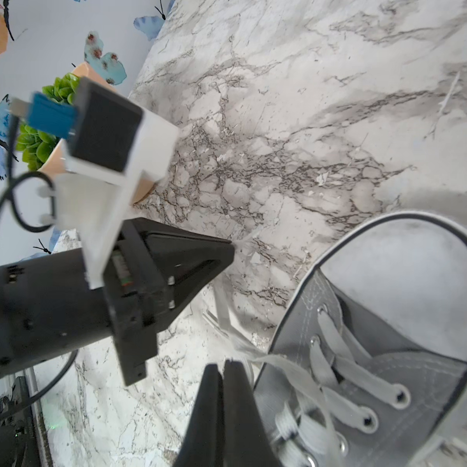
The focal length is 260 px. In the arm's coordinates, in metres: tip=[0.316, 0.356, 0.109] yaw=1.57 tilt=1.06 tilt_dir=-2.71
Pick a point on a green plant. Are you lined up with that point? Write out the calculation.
Green plant: at (37, 143)
Where the gripper would land if it went straight down: (283, 377)
Error right in the picture ≈ -0.237 m
Error up in the picture ≈ 0.218 m
Picture right, in the arm's axes = (cos(yaw), sin(yaw)) = (cos(1.57), sin(1.57)) = (0.001, 1.000)
Picture up, in the arm's axes = (-sin(yaw), cos(yaw)) = (-1.000, 0.001)
Move = error right · picture right + error up · picture up = -0.237 · (0.001, 1.000) + 0.218 · (-1.000, 0.001) = (-0.218, -0.237) m
New position = tip + move = (0.316, 0.356) + (-0.218, -0.237) = (0.098, 0.119) m
Length of the move = √((-0.218)² + (-0.237)²) = 0.322 m
Lined up (within 0.02 m)? 0.322 ≥ 0.02, so no
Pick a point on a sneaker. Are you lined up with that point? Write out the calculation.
Sneaker: at (390, 339)
Where the gripper would land if it went straight down: (283, 377)
Error right in the picture ≈ 0.051 m
Error up in the picture ≈ 0.015 m
Picture right, in the arm's axes = (cos(yaw), sin(yaw)) = (cos(1.57), sin(1.57)) = (0.001, 1.000)
Picture up, in the arm's axes = (-sin(yaw), cos(yaw)) = (-1.000, 0.001)
Move = error right · picture right + error up · picture up = 0.051 · (0.001, 1.000) + 0.015 · (-1.000, 0.001) = (-0.015, 0.051) m
New position = tip + move = (0.316, 0.356) + (-0.015, 0.051) = (0.301, 0.407) m
Length of the move = √((-0.015)² + 0.051²) = 0.053 m
Lined up (within 0.02 m)? 0.053 ≥ 0.02, so no
